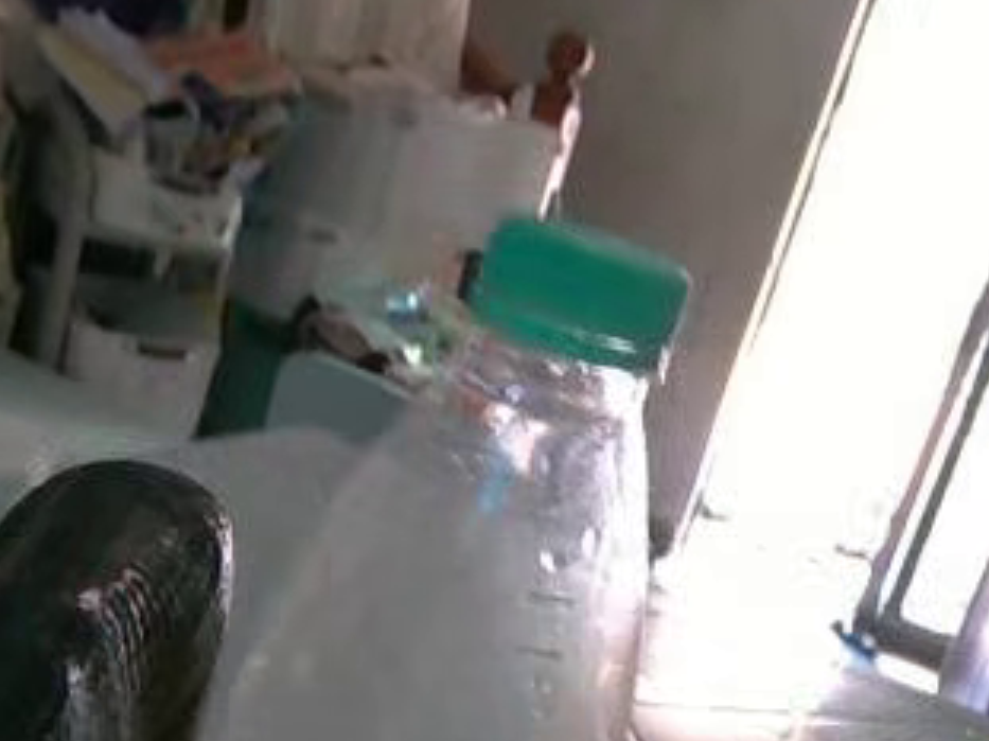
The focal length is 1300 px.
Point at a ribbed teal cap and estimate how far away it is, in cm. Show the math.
Position in the image: (574, 294)
Edge pixels: (485, 261), (675, 325)
Span in the image = sqrt((675 - 485)**2 + (325 - 261)**2) = 200 px
Physical span ~ 2.9 cm
Depth = focal length * physical span / span in the image = 1300 * 2.9 / 200 = 18.9 cm
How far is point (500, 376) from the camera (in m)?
0.186
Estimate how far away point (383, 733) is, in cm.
18.7
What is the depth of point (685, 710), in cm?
59.6
